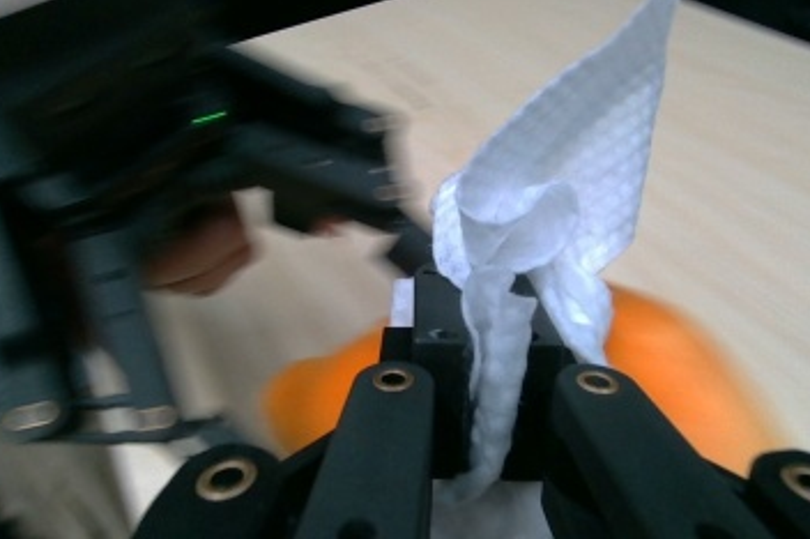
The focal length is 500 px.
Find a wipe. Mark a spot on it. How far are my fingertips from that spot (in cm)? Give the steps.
Where the fingertips would meet: pixel (455, 301), depth ≈ 11.2 cm
Wipe: pixel (537, 210), depth ≈ 9.4 cm
Forward = object depth − fingertip depth = 9.4 − 11.2 = -1.8 cm
Right of the fingertips ≈ 1.4 cm
Down from the fingertips ≈ -1.8 cm
Distance = √(forward² + right² + down²) = √((-1.8)² + 1.4² + (-1.8)²) = 2.9 cm
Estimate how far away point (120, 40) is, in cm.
9.8
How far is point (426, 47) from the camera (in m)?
0.454
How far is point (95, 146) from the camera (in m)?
0.114
